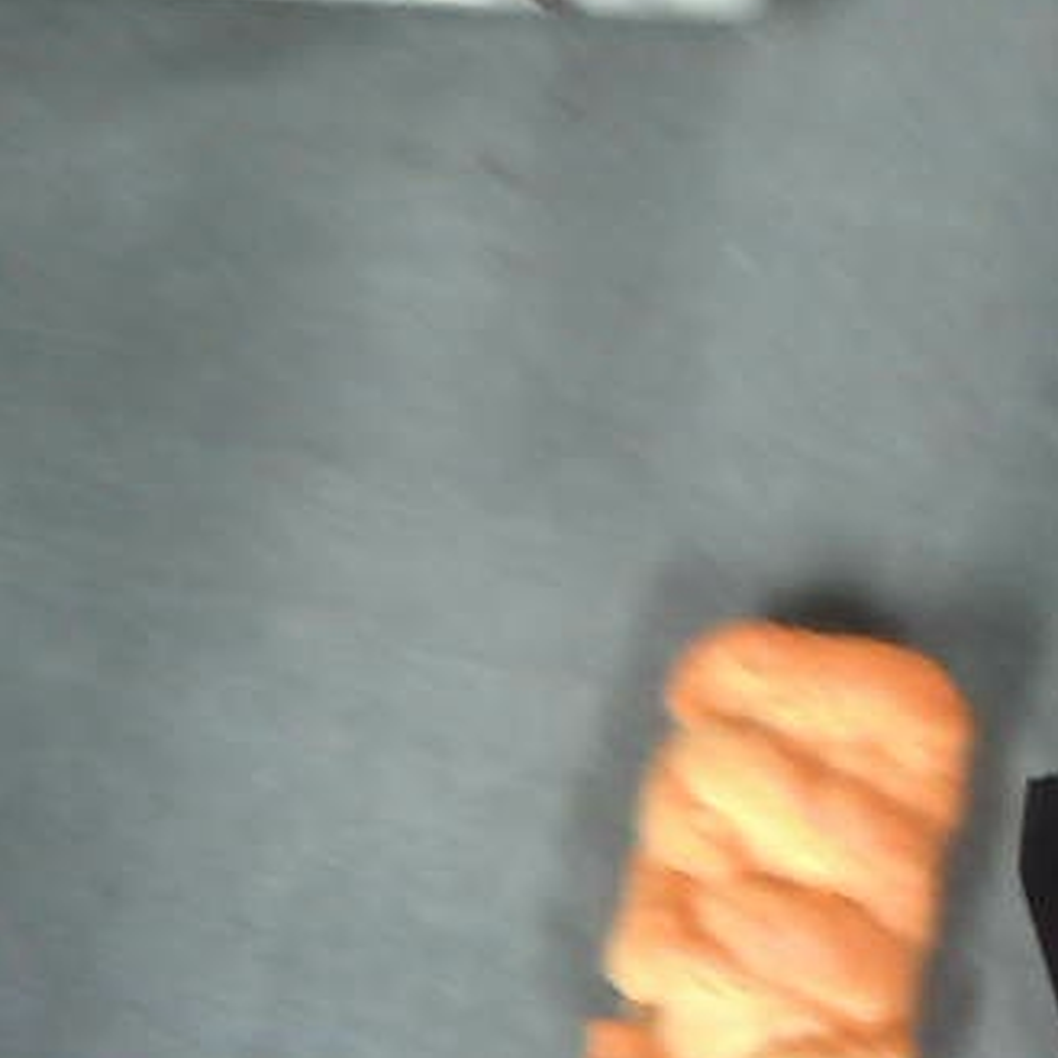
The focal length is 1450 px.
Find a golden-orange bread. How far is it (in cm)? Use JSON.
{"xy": [804, 791], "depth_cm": 26.0}
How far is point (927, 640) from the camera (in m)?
0.297
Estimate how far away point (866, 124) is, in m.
0.326
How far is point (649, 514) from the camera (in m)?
0.322
